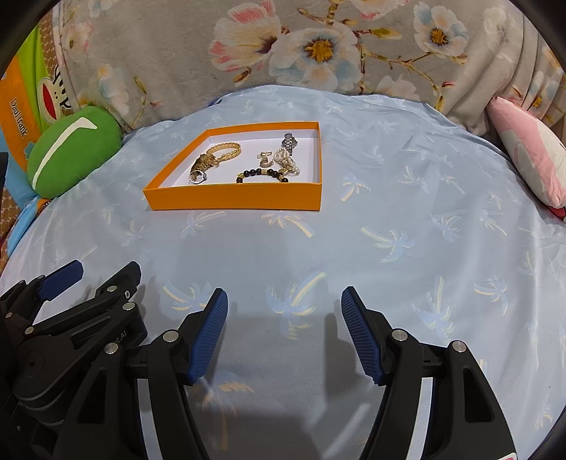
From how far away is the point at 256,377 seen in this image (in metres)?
0.111

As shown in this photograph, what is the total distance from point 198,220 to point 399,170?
0.262 meters

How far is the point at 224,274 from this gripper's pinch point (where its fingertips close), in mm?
62

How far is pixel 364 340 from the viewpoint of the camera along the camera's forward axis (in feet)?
0.258

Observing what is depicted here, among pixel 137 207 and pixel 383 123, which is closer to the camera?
pixel 137 207

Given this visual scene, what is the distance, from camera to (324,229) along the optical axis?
19.7 centimetres

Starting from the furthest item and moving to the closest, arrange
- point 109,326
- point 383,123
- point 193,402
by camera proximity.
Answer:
point 383,123
point 193,402
point 109,326

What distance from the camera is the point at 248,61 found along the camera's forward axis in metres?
0.389

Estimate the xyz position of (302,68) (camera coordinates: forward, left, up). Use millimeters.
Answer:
(405, -43, 402)

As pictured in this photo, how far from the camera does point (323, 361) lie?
0.116m

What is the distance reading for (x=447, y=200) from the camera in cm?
22.1

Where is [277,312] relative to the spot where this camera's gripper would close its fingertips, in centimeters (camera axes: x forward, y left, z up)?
(1.3, 0.6, -1.4)

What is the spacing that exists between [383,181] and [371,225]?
0.089m

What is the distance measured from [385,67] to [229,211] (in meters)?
0.512

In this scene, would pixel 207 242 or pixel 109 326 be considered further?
pixel 207 242

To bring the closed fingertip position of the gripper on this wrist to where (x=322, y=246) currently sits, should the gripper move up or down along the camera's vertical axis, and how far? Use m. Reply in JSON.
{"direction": "up", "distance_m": 0.029}

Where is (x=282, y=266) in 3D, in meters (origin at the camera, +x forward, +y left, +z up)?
(0.170, 0.002, -0.022)

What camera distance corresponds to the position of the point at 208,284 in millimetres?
161

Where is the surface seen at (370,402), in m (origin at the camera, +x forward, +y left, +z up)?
(0.093, -0.050, -0.094)

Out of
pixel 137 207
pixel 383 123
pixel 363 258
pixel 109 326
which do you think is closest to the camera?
pixel 109 326

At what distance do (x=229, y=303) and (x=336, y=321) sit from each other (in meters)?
0.076

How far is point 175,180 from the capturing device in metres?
0.284

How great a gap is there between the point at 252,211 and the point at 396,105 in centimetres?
48.8

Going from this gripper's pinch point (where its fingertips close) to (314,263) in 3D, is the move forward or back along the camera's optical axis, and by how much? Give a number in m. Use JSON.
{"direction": "forward", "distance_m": 0.040}

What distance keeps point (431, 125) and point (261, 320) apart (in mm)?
569

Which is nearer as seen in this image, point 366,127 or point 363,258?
point 363,258

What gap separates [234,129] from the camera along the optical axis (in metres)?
0.355
